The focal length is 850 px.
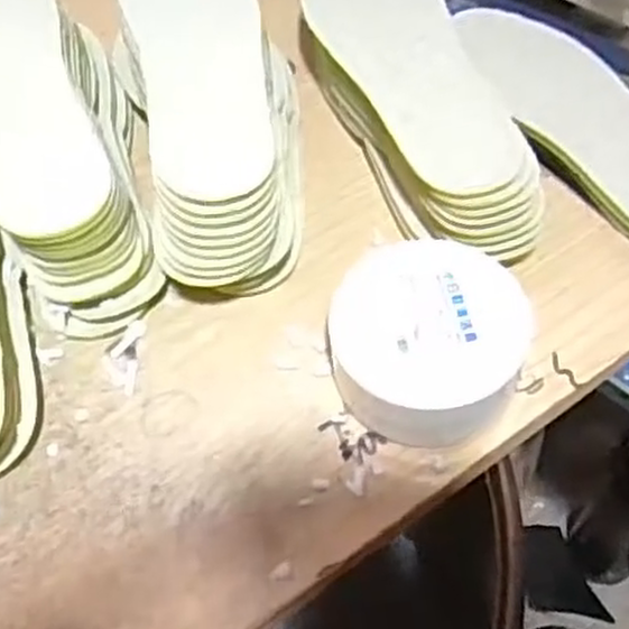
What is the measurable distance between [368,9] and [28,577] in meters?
0.401

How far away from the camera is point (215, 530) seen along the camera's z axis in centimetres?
43.7

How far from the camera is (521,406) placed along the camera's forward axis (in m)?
0.461

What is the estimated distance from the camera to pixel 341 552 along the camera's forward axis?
42.8cm

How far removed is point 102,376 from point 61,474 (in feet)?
0.197

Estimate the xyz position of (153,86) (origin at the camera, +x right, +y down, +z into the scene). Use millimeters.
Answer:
(-92, -130, 485)

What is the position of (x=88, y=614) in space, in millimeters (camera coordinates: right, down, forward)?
(-108, 143, 413)

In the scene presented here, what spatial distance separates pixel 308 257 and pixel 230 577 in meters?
0.200

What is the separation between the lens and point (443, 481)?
444mm

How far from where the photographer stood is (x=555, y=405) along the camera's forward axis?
1.515ft

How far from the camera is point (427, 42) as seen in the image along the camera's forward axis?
0.542 meters

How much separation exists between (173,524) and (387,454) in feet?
0.380

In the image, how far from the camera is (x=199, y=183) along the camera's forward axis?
0.448m

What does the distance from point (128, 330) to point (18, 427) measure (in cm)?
8.3

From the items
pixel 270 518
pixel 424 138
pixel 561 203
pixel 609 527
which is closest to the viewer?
pixel 270 518

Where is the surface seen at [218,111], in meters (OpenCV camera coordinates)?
(-0.054, -0.114, 0.477)

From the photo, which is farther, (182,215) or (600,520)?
(600,520)

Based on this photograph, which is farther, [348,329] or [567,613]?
[567,613]

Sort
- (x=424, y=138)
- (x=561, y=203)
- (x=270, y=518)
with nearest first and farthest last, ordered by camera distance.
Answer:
(x=270, y=518)
(x=424, y=138)
(x=561, y=203)

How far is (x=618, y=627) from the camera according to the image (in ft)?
3.226

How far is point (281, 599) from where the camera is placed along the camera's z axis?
0.415 m

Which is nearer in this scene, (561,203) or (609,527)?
(561,203)

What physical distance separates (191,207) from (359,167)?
0.167m
